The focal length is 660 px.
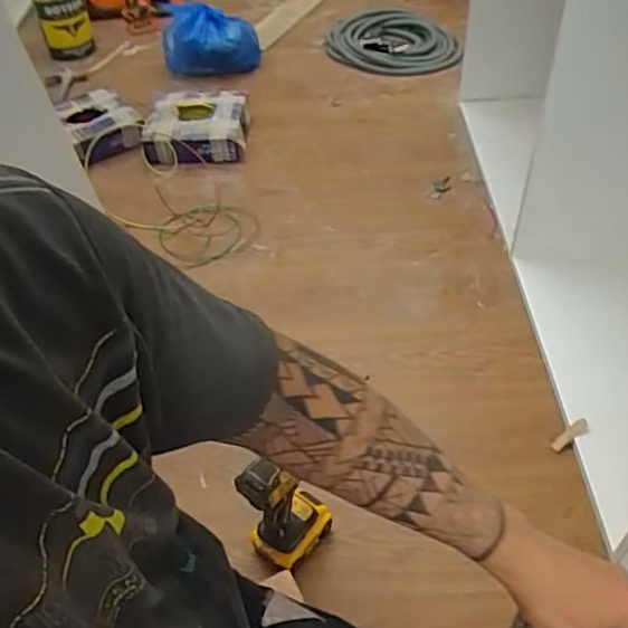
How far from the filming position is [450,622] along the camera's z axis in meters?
0.949

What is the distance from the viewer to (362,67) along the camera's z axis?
198.3 cm

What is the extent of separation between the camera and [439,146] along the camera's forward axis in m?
1.695

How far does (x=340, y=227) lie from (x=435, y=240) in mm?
217

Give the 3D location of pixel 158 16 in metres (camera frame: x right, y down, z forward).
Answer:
(-0.486, -0.928, 2.061)

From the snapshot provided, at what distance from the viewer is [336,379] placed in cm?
48.1

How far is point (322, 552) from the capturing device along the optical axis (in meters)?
1.014

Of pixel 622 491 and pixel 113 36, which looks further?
pixel 113 36

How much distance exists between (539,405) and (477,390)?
109 mm

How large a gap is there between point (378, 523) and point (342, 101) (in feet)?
4.091

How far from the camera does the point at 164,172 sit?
1.636m

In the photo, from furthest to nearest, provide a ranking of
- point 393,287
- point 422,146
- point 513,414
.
1. point 422,146
2. point 393,287
3. point 513,414

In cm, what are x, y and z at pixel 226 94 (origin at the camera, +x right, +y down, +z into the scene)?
(-23.5, -58.9, 177.6)

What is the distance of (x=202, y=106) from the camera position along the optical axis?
170.7cm

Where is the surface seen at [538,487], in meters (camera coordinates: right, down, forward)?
(0.376, 0.292, 1.112)

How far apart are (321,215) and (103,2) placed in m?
1.183

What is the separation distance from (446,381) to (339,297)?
30.2 cm

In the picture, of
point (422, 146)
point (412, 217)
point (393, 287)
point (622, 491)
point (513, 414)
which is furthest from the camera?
point (422, 146)

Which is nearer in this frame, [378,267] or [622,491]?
[622,491]

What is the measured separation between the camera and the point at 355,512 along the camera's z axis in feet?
3.442

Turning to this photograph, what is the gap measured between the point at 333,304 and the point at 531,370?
0.416m

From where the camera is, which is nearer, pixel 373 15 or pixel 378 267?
pixel 378 267

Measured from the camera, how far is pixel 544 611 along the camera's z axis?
1.654 feet
